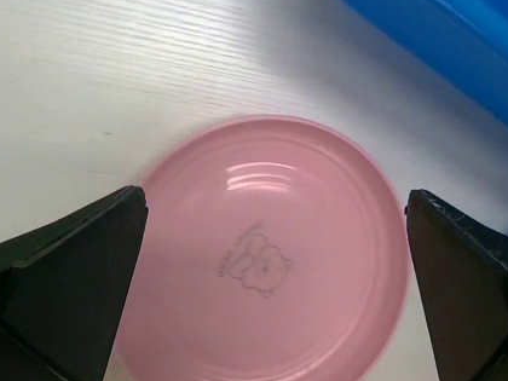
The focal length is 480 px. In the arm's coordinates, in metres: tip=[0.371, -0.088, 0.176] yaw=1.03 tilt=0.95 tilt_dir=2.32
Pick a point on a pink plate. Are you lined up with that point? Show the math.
Pink plate: at (265, 269)
Spot straight below the gripper: (195, 175)
Offset right in the image: about 0.048 m
Offset up in the image: about -0.064 m
Image right, in the arm's axes = (cos(yaw), sin(yaw)) = (cos(1.03), sin(1.03)) = (0.515, 0.857)
Image up, in the arm's axes = (-sin(yaw), cos(yaw)) = (-0.857, 0.515)
Move = offset right * image right + offset up * image up = 0.048 * (0.515, 0.857) + (-0.064) * (-0.857, 0.515) = (0.080, 0.008) m
New position = tip + move = (0.371, -0.088) + (0.080, 0.008) = (0.451, -0.080) m
Distance to move = sqrt(0.080^2 + 0.008^2) = 0.080 m
Lined up (within 0.02 m)? 0.080 >= 0.02, so no
